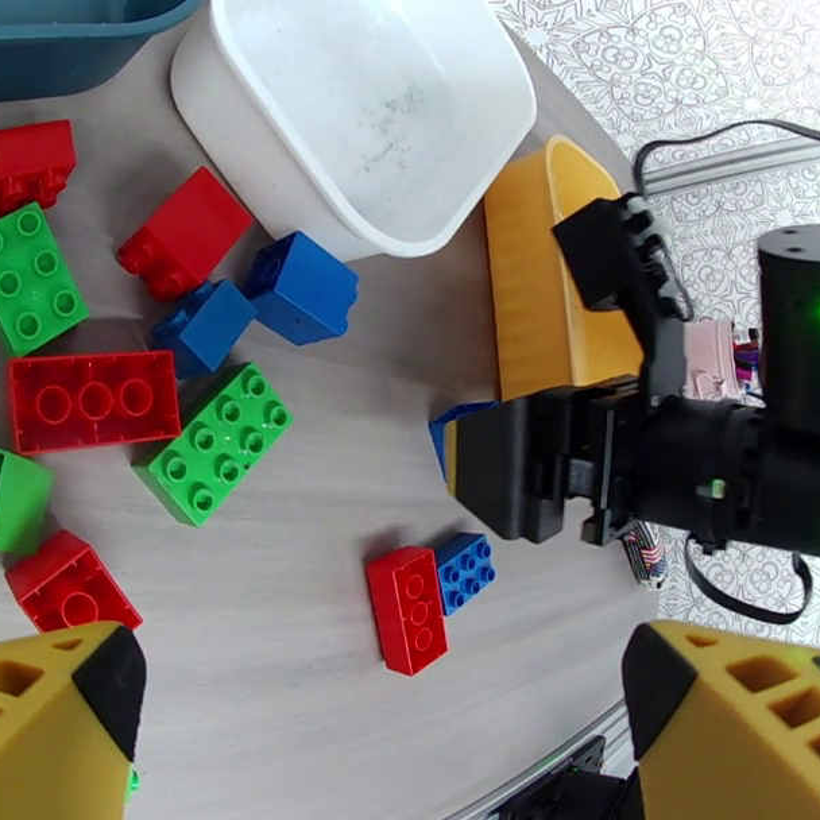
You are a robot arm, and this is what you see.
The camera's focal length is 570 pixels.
**Seen from the camera, does reaching the green lego located at 31,294 from its left put the hand between the blue lego located at 301,291 and the green lego located at 31,294? Return JSON.**
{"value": "no"}

**To carry something from the green lego located at 31,294 over to the blue lego located at 301,291, which direction in the camera image does the arm travel, left or right? Return JSON.**
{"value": "right"}

**If the camera fired its flash, would the red lego located at 8,169 catch more of that light than the blue lego located at 301,291? Return JSON.**
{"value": "yes"}

**After turning this image 90 degrees to the right, is the red lego located at 8,169 in the top or bottom half? Return JSON.**
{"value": "top"}

